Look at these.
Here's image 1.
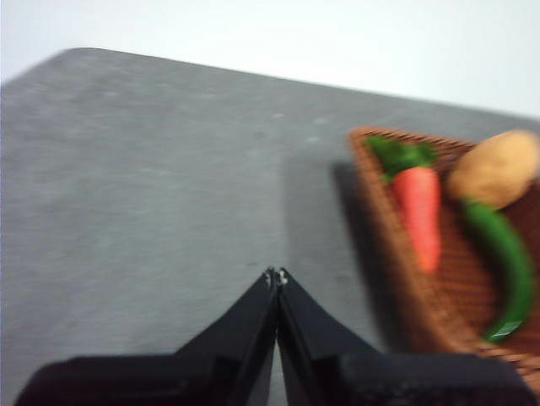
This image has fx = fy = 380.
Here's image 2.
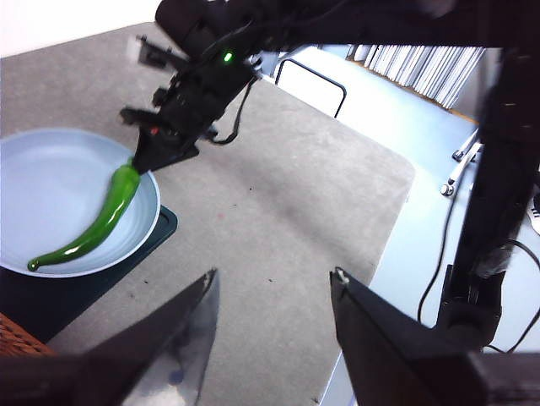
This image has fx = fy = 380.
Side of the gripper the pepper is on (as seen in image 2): left
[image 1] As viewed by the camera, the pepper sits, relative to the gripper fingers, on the right.
